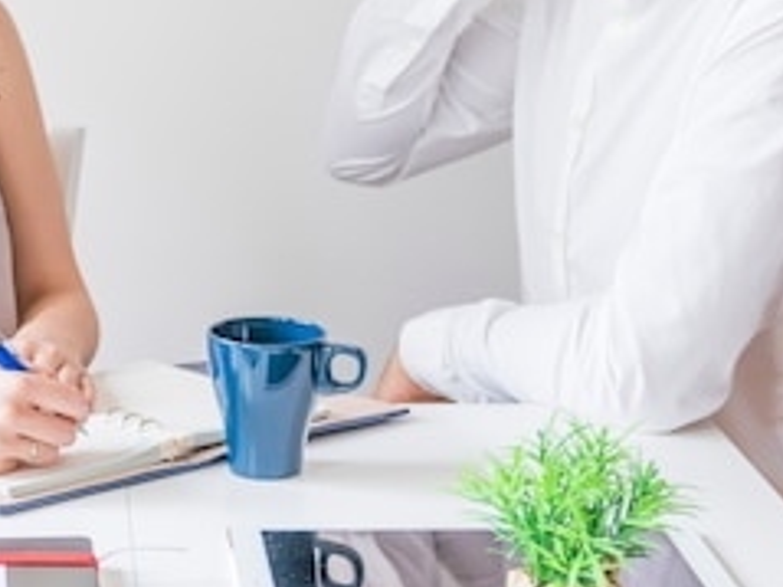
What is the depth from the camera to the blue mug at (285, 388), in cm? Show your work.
Edges: (281, 316), (281, 480)
Actual span across the line of sight ≈ 10.6 cm
Span in pixels = 480 - 316 = 164 px
Focal length ≈ 2350 px
Distance from the camera = focal length · actual span / span in pixels = 2350 · 10.6 / 164 = 151.9 cm
